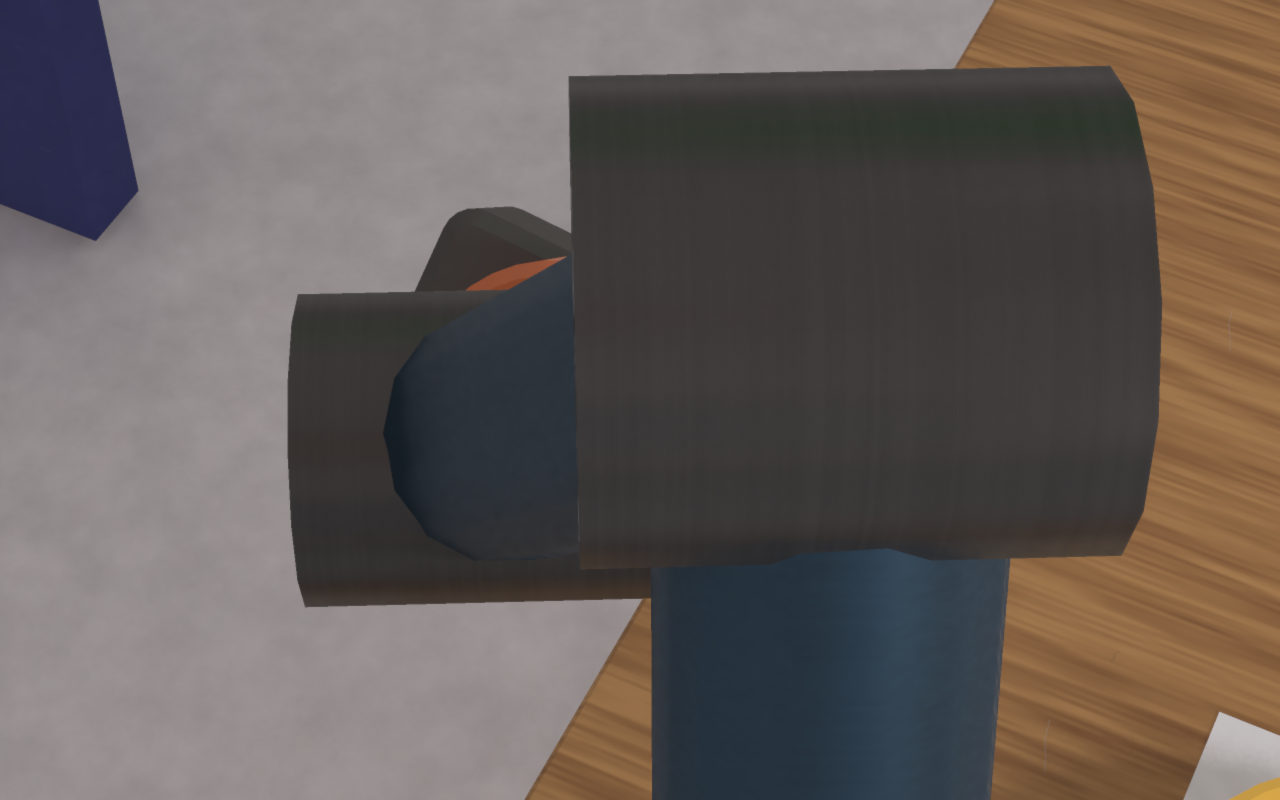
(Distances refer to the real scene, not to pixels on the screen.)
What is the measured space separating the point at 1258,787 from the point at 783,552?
46.8 cm

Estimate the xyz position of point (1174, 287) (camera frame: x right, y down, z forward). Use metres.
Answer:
(0.189, -0.040, 0.885)

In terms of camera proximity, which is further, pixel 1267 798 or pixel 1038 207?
pixel 1267 798

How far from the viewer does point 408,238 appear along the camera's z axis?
2.169 metres

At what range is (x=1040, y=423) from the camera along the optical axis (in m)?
0.267

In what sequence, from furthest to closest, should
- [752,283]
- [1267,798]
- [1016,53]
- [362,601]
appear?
[1016,53], [1267,798], [362,601], [752,283]

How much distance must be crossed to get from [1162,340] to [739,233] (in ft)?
2.061

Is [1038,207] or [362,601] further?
[362,601]

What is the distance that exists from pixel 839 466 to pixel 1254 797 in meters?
0.479

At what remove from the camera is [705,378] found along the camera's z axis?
264 mm

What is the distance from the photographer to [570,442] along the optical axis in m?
0.330

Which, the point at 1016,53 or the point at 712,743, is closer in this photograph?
the point at 712,743

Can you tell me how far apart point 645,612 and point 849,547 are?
0.517 metres

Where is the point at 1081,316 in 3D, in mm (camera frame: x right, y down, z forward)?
(47, -9, 264)

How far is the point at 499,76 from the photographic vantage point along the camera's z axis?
90.44 inches

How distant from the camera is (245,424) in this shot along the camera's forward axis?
203.8 cm

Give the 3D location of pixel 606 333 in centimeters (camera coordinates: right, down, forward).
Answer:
(-0.4, -0.7, 26.3)

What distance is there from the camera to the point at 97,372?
6.795 feet

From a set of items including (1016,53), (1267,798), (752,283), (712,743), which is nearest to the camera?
(752,283)

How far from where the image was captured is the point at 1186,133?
934 millimetres

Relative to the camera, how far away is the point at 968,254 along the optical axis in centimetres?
26.5

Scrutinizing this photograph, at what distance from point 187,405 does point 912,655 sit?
5.917 feet

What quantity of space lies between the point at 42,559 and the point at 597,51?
0.718 meters
